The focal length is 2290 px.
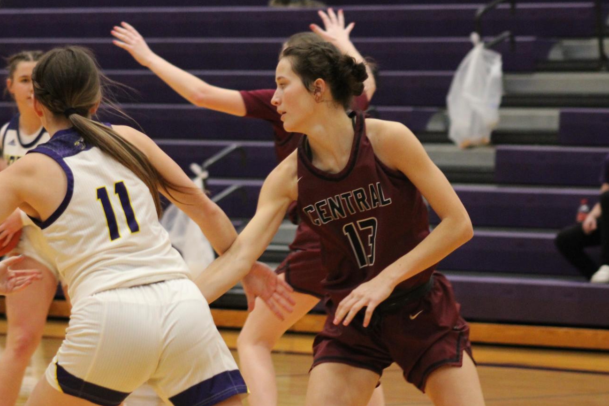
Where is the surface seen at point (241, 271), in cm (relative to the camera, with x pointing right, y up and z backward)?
(-16, -17, -575)

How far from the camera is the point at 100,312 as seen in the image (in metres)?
5.06

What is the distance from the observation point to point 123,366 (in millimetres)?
5056

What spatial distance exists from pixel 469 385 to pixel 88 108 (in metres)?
1.16

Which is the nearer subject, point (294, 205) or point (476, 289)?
point (294, 205)

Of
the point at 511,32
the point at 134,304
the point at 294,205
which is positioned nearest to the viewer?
the point at 134,304

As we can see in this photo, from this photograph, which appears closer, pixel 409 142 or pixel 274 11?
pixel 409 142

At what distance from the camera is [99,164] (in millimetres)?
5259

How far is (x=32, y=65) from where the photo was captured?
8722 millimetres

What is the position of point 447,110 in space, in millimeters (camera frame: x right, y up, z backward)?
(1180, 765, -18865)

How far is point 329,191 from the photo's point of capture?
583cm

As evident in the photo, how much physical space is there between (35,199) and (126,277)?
0.27 metres

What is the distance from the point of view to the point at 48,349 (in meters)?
14.7

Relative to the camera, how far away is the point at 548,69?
64.2ft

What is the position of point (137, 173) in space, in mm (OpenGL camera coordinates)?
(-390, 68, -5340)

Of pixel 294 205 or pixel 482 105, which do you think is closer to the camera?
pixel 294 205

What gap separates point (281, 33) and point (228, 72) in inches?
45.6

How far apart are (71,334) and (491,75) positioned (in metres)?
13.2

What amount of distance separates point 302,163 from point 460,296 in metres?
10.2

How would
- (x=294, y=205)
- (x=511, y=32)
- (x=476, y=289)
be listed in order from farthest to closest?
(x=511, y=32), (x=476, y=289), (x=294, y=205)

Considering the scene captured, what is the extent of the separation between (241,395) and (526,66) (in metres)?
14.5

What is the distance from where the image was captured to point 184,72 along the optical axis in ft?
27.0

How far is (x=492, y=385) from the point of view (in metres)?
12.7
